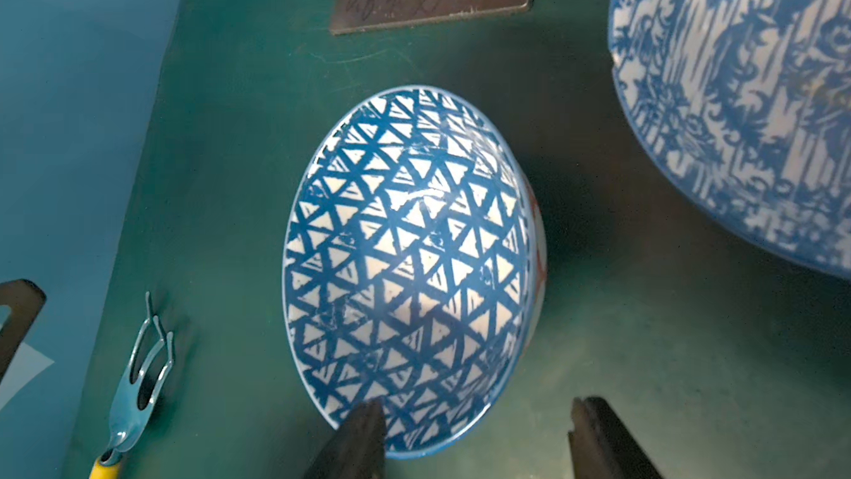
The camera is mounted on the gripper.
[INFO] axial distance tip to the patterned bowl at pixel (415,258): 9.7 centimeters.
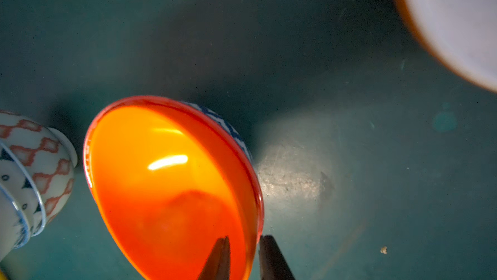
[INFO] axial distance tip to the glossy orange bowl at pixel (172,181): 5.3 centimeters.
